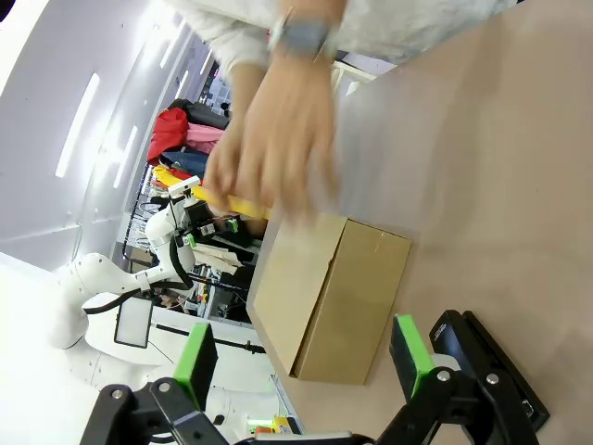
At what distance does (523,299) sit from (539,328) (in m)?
0.027

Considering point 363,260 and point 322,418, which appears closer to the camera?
point 363,260

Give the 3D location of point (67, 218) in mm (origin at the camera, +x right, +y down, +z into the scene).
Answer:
(-2624, -134, 3212)

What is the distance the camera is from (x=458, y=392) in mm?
88

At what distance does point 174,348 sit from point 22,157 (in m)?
2.113

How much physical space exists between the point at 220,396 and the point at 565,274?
87.4 centimetres

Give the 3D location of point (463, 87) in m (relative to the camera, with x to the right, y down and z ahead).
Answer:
(0.189, -0.161, 0.324)

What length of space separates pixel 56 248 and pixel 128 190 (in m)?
2.676

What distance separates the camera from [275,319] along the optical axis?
1.452 ft

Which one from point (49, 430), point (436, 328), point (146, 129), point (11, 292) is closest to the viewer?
point (436, 328)

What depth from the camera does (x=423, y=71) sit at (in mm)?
411

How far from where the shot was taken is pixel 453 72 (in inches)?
13.66

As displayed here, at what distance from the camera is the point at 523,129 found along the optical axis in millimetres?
236

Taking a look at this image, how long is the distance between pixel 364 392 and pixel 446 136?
307 millimetres

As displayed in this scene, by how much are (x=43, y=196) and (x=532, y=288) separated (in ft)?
11.239

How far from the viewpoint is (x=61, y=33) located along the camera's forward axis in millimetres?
1785

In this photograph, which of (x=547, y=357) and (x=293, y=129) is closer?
(x=547, y=357)

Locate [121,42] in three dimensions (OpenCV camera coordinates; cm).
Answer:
(-195.2, -209.4, 297.4)

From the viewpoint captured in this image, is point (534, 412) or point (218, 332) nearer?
point (534, 412)

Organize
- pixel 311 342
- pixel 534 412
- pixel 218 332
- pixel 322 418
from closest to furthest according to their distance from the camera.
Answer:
pixel 534 412, pixel 311 342, pixel 322 418, pixel 218 332

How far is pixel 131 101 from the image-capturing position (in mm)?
4146

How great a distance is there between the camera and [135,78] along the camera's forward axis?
3932 millimetres

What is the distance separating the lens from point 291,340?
365 mm
